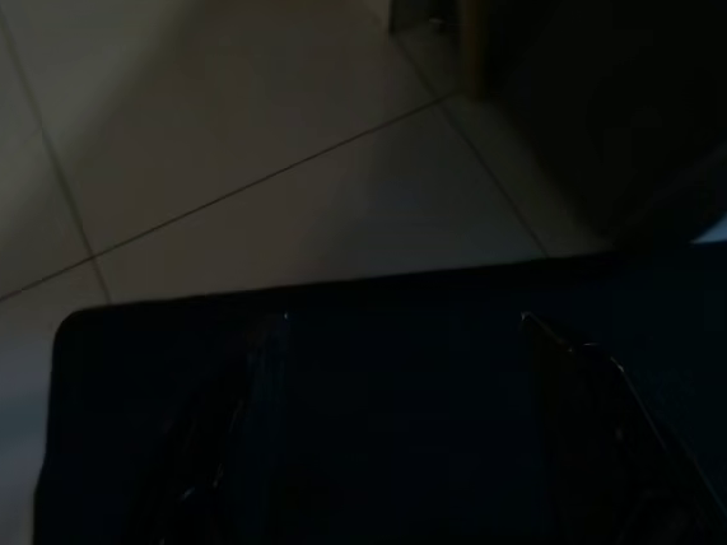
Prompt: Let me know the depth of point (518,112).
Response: 844 mm

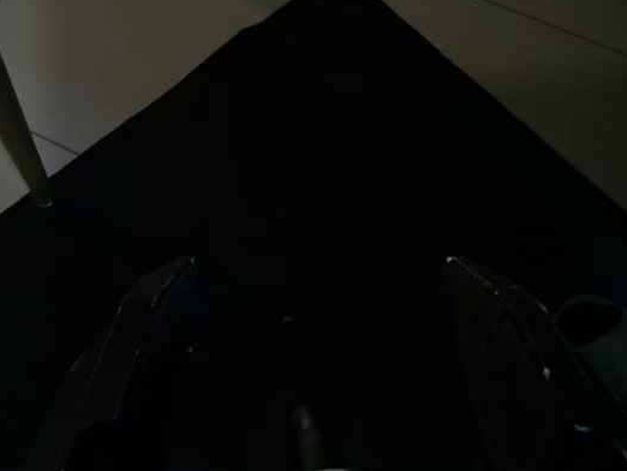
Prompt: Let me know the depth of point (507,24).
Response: 939 mm

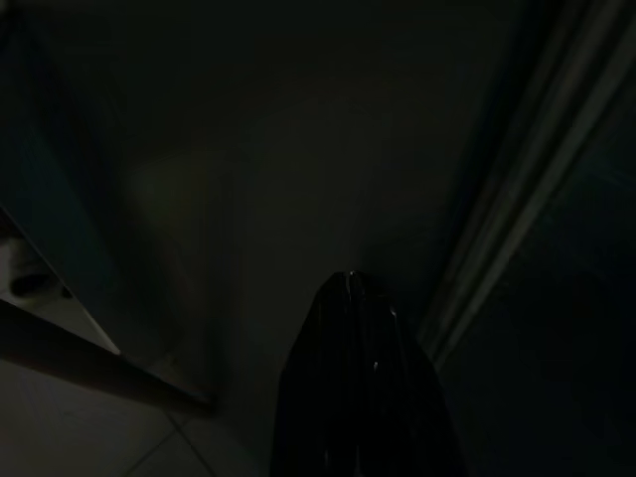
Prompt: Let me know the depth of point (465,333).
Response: 97 mm

